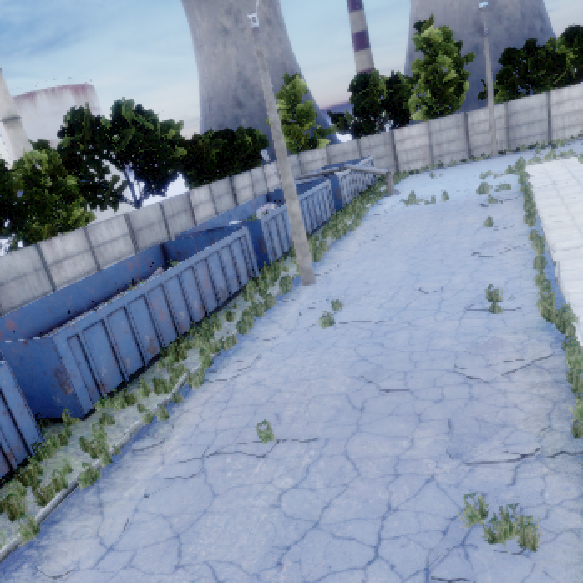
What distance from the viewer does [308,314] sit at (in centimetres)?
1688

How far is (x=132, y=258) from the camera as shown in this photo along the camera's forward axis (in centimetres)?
2197

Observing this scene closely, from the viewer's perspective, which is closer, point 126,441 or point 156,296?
point 126,441

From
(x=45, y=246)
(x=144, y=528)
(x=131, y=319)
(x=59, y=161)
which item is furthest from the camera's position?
(x=59, y=161)

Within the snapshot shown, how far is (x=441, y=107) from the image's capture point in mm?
46247

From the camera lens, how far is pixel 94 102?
70.7 meters

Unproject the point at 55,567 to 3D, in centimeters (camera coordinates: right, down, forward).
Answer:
(-360, 421, 747)

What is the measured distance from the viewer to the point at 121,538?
793 centimetres

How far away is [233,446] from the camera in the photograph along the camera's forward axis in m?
9.91

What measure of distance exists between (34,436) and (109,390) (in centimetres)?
266

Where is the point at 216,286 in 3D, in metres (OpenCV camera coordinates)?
(-2.76, -0.07, 19.35)

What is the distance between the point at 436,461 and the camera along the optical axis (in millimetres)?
8230

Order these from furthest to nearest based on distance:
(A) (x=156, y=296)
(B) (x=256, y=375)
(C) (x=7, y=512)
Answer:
(A) (x=156, y=296) > (B) (x=256, y=375) > (C) (x=7, y=512)

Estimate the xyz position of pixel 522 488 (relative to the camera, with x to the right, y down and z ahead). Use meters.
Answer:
(3.17, 2.76, 7.27)

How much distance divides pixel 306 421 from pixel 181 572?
13.3ft

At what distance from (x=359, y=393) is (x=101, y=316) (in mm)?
6999

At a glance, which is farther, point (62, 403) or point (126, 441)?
point (62, 403)

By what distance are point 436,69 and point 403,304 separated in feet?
121

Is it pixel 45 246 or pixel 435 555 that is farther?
pixel 45 246

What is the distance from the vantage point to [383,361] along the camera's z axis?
1229cm

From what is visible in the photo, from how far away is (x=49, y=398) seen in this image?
497 inches

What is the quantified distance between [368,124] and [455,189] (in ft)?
61.7

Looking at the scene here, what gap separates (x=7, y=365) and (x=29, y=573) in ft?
15.3
